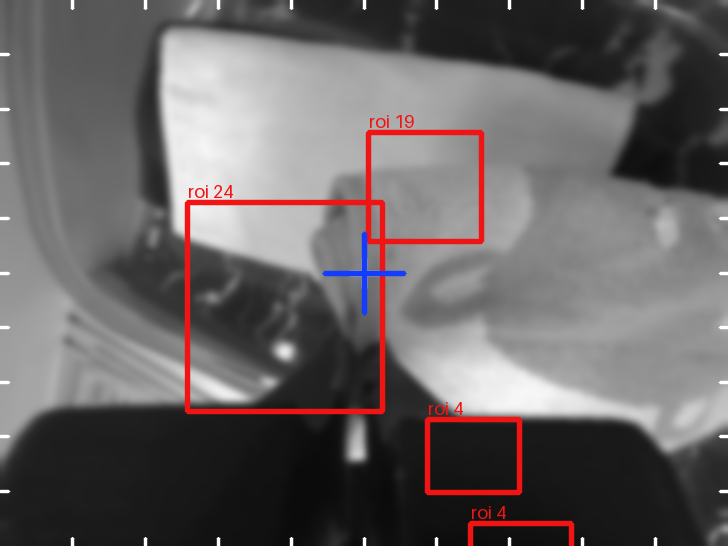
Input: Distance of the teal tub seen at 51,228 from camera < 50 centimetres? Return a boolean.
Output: true
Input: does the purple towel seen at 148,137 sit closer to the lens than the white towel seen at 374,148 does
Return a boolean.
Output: false
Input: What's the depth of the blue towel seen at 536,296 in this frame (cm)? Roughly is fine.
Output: 16
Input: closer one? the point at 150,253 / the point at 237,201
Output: point at 237,201
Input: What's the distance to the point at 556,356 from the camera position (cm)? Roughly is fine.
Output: 17
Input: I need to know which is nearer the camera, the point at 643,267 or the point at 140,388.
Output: point at 643,267
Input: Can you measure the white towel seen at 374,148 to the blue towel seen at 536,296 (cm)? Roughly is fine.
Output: 11
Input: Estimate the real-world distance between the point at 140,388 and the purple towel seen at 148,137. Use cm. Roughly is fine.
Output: 26
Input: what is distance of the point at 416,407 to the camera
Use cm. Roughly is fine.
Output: 8
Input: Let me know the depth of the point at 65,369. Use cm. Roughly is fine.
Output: 43
